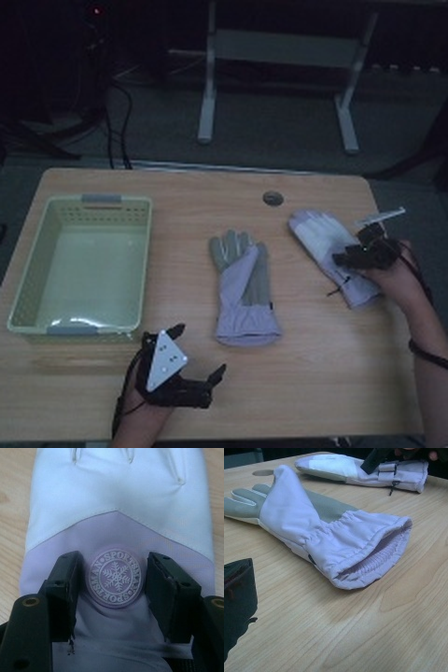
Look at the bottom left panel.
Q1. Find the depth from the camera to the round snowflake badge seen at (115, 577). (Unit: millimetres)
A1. 94 millimetres

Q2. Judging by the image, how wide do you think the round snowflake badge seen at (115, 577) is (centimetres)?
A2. 2.4 centimetres

